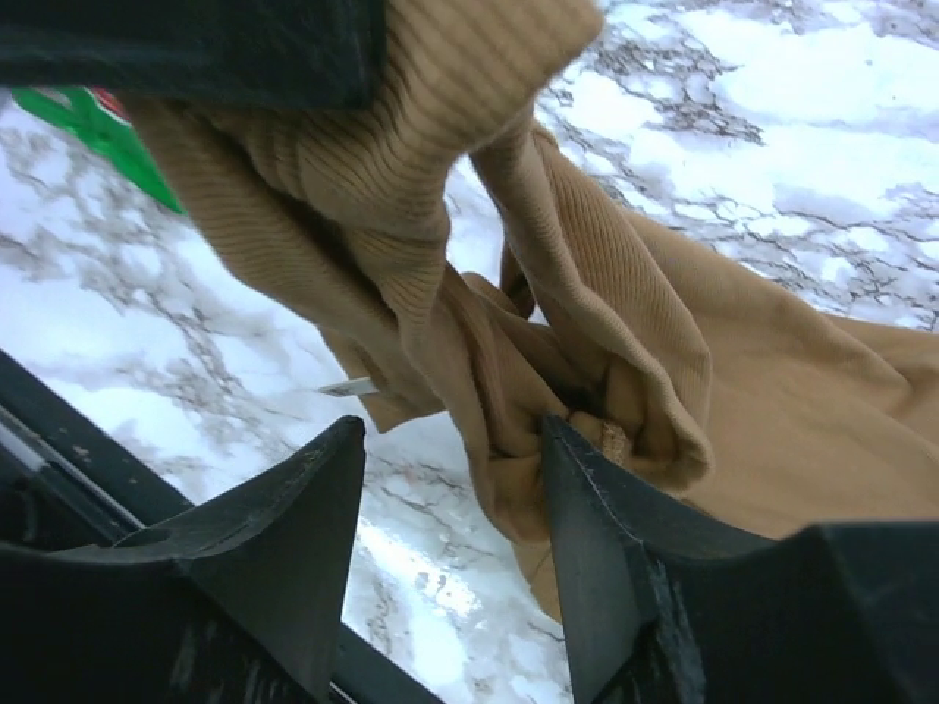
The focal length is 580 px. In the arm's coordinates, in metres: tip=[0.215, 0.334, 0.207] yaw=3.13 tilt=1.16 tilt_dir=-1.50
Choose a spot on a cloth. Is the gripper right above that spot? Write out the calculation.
Cloth: at (771, 411)
Spot straight below the gripper: (491, 459)
Gap right in the picture ≈ 0.128 m
Gap up in the picture ≈ 0.029 m
Picture right, in the arm's axes = (cos(yaw), sin(yaw)) = (cos(3.13), sin(3.13)) = (-1.000, 0.012)
Picture up, in the arm's axes = (-sin(yaw), cos(yaw)) = (-0.012, -1.000)
Move = gap right · picture right + gap up · picture up = 0.128 · (-1.000, 0.012) + 0.029 · (-0.012, -1.000) = (-0.128, -0.027) m
Target = tip + move = (0.215, 0.334) + (-0.128, -0.027) = (0.087, 0.307) m
Length of the move = √((-0.128)² + (-0.027)²) = 0.131 m
Lined up (within 0.02 m)? 0.131 ≥ 0.02, so no
